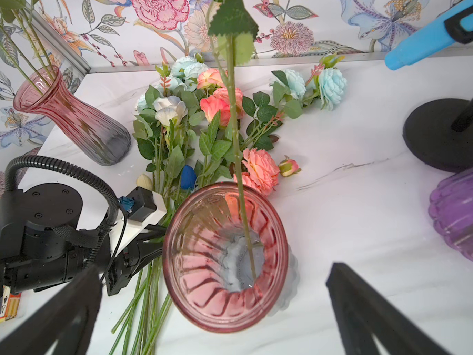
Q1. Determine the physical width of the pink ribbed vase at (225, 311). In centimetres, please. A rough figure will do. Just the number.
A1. 10

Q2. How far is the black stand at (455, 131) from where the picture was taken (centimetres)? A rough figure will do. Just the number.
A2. 33

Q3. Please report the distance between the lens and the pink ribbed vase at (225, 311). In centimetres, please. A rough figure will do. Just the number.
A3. 17

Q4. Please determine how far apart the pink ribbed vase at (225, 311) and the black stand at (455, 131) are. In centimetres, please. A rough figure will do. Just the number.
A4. 40

